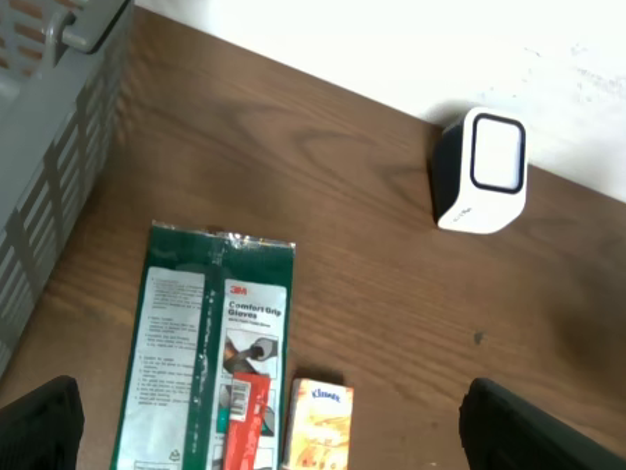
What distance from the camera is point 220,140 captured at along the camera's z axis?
18.93 inches

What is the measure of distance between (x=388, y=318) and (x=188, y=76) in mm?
341

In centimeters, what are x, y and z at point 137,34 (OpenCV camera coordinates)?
(-19.7, -22.5, 49.0)

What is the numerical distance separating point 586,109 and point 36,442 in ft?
2.08

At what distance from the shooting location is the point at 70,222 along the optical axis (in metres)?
0.34

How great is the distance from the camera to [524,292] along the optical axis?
22.17 inches

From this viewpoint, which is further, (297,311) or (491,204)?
(491,204)

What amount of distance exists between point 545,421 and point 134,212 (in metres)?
0.40

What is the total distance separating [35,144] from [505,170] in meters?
0.47

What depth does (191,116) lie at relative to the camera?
47.7cm

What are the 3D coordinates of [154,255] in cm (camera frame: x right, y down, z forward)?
(-14.7, 1.9, 40.5)

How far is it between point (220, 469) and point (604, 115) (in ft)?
1.86

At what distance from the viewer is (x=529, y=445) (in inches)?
2.98

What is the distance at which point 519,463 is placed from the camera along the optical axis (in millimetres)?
79

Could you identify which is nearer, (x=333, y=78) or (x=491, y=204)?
(x=491, y=204)

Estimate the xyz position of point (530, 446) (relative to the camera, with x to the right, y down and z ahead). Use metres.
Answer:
(0.035, 0.034, 0.075)

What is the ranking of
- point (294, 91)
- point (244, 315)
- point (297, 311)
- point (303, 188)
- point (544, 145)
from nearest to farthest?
point (244, 315), point (297, 311), point (303, 188), point (294, 91), point (544, 145)

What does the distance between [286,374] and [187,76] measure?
13.24 inches

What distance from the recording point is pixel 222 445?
0.36 metres

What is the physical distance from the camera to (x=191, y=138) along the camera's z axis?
1.535 ft

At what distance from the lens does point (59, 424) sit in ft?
0.27

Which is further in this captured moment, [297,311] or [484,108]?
[484,108]

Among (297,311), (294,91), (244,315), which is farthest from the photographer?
(294,91)
